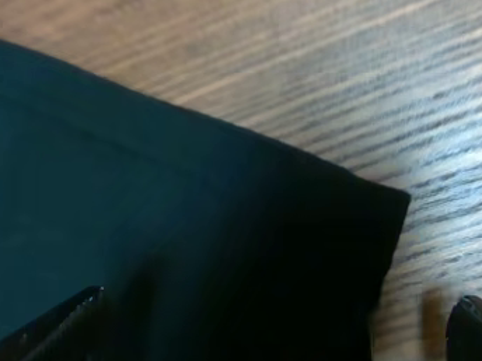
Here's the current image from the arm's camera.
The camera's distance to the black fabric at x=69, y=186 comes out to 0.135 m.
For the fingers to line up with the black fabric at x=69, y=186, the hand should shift 0.064 m left.
